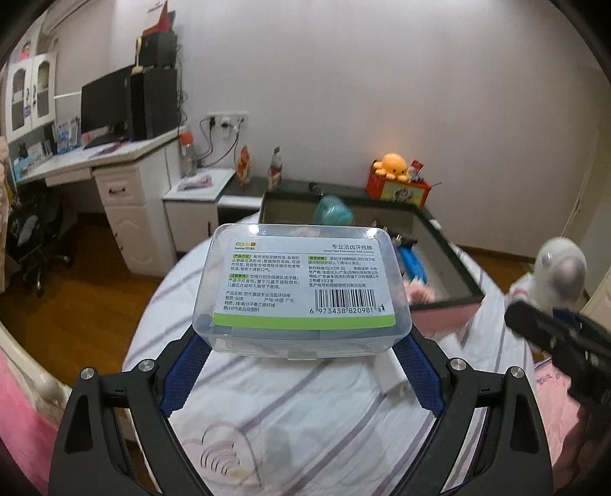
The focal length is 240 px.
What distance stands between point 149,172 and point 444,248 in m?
1.129

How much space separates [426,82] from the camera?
3.101ft

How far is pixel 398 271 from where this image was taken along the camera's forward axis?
0.100 metres

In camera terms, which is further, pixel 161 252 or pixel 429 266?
pixel 161 252

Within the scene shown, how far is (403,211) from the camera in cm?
40.9

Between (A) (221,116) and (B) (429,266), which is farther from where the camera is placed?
(A) (221,116)

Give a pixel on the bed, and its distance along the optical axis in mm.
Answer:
(306,401), 182 mm

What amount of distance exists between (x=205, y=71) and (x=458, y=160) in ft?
5.438

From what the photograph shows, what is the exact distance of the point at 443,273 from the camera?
312 millimetres

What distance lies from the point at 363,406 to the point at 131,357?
24.3 cm

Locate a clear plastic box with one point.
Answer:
(302, 290)

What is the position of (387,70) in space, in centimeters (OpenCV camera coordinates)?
(48.1, -99.2, 93.6)

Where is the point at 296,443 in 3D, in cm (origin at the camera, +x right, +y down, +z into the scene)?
(-0.3, 16.1, 14.8)

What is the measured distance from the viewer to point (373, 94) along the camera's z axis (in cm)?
104.1

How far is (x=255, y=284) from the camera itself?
9.3cm

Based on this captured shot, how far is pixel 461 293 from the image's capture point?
26.9cm

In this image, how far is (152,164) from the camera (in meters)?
0.883

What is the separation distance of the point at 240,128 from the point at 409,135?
988mm

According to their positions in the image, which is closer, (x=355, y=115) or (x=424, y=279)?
(x=424, y=279)
